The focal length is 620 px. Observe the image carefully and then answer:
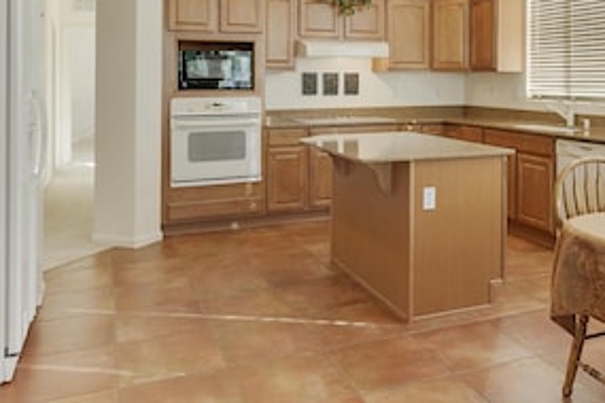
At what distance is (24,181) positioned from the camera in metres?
3.04

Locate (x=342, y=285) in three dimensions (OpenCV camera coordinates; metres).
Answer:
(0.28, 0.52, 4.05)

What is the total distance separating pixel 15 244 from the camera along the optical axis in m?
2.91

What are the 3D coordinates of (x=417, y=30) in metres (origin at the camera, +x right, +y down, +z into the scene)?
(1.19, -1.78, 6.16)

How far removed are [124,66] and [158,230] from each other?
53.1 inches

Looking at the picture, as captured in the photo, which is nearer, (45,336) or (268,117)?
(45,336)

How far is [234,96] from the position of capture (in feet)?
17.7

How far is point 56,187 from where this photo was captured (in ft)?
26.1

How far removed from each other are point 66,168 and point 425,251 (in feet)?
24.9

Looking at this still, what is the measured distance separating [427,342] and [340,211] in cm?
133

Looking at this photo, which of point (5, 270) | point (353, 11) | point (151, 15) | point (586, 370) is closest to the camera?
point (586, 370)

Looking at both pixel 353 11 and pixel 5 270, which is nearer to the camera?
pixel 5 270

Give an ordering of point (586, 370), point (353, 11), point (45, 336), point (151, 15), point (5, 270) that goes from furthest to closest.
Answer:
point (353, 11)
point (151, 15)
point (45, 336)
point (5, 270)
point (586, 370)

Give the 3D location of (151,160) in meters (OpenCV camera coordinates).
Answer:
(-1.18, -0.36, 5.12)

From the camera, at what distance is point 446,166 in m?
3.35

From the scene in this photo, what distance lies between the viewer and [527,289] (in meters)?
3.89

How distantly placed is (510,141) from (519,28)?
4.20ft

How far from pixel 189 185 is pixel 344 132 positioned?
1.49 meters

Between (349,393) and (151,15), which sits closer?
(349,393)

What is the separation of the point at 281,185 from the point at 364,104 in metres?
1.39

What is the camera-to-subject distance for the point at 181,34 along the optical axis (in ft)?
16.9

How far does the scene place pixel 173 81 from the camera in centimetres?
522

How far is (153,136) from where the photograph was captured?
510 centimetres
